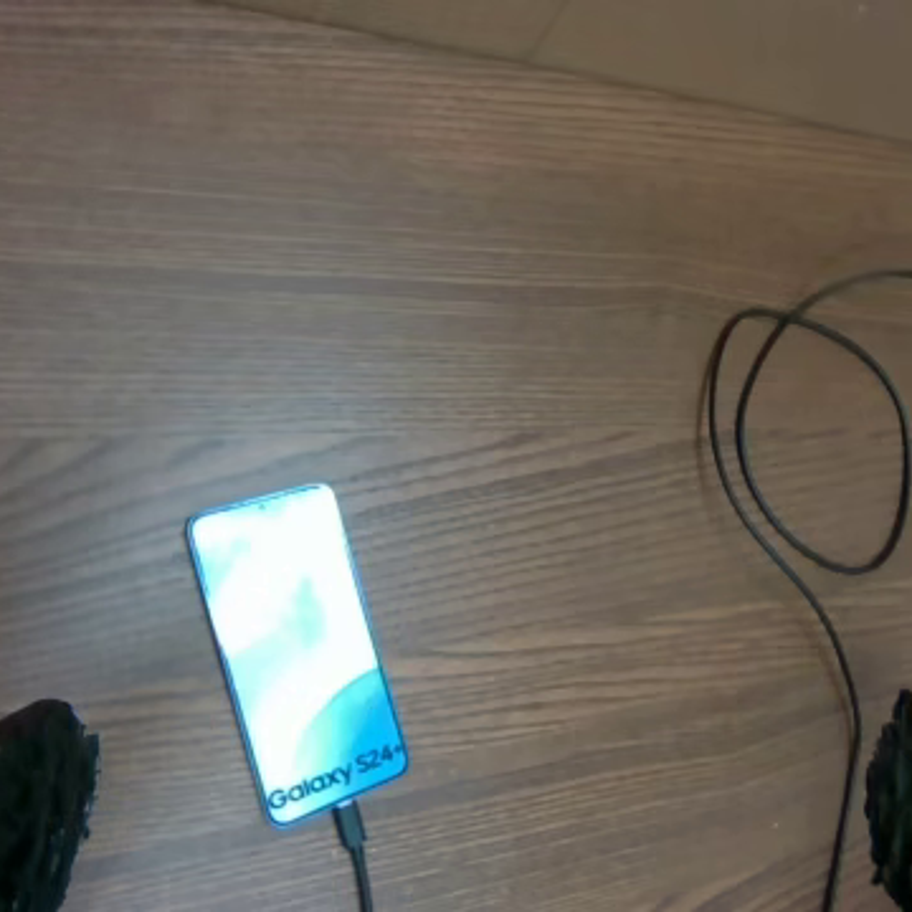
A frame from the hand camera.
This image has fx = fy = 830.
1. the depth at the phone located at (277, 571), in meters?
That's 0.418 meters.
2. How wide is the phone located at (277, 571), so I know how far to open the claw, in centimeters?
Probably around 7.3 centimeters.
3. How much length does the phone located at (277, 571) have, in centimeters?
It measures roughly 15.7 centimeters.
